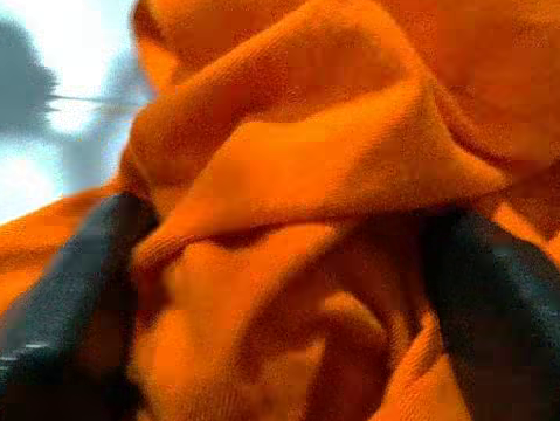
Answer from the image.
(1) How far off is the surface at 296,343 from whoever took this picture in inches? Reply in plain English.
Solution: Estimated at 2.9 in.
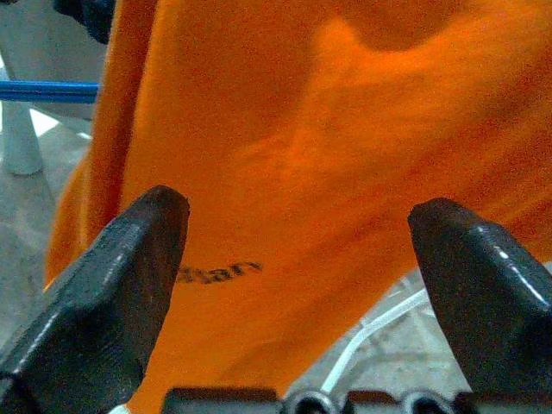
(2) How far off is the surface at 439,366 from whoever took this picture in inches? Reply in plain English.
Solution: Estimated at 36.4 in.
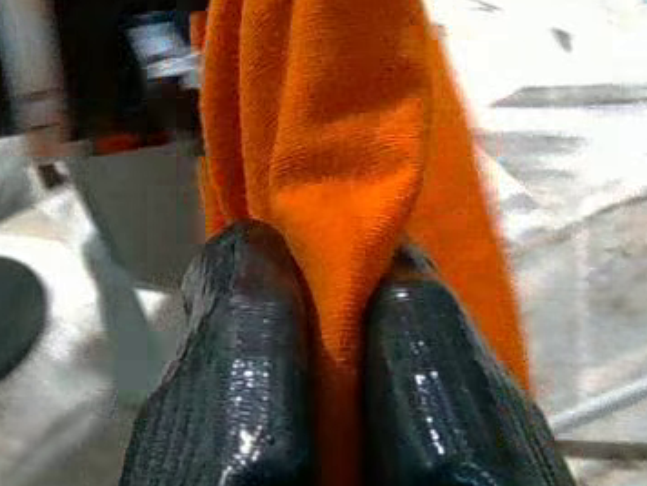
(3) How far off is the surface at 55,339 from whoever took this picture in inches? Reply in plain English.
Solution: Estimated at 43.1 in.
